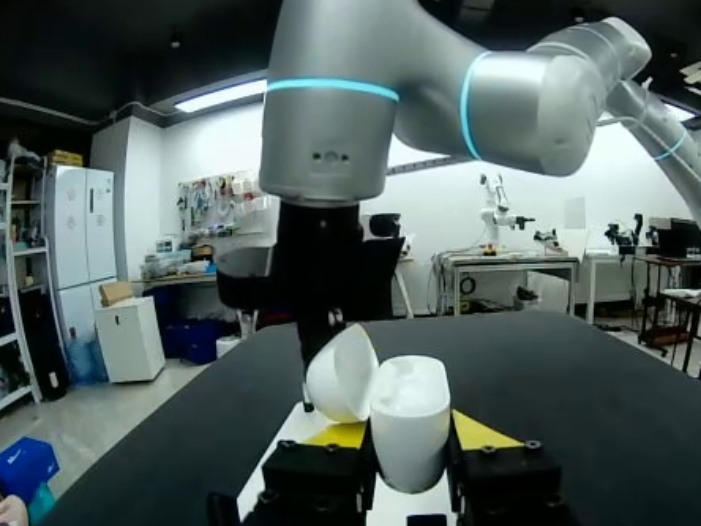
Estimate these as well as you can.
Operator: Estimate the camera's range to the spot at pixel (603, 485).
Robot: 15.1 cm
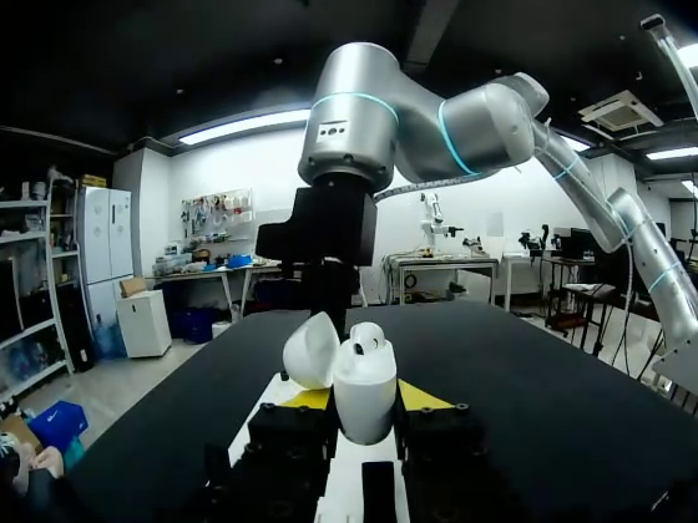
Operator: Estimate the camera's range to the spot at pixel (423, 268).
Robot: 223.9 cm
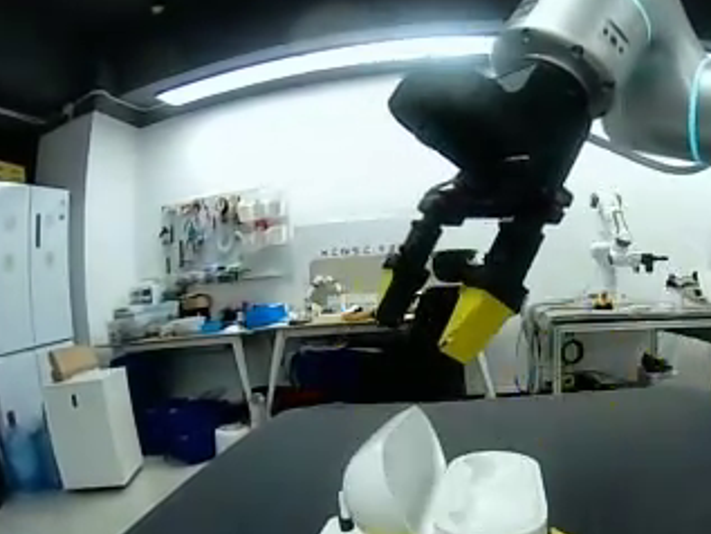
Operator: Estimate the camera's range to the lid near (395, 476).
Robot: 10.0 cm
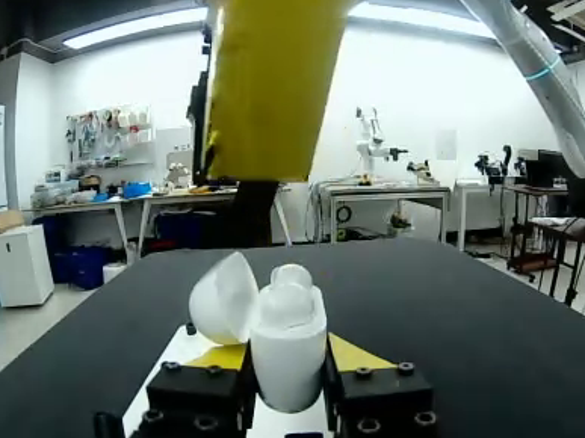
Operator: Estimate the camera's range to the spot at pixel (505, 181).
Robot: 254.3 cm
